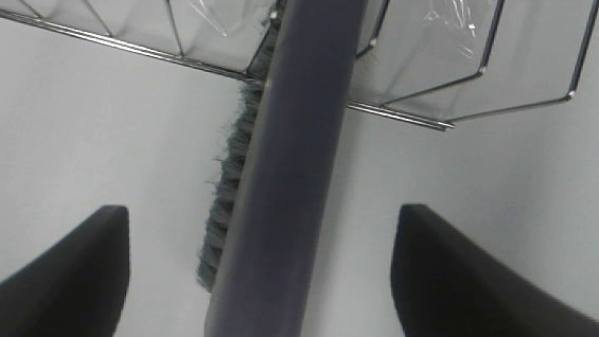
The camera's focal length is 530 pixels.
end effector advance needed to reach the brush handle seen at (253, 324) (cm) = 2.9
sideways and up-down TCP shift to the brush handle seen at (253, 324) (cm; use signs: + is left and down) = [0.2, 5.1]
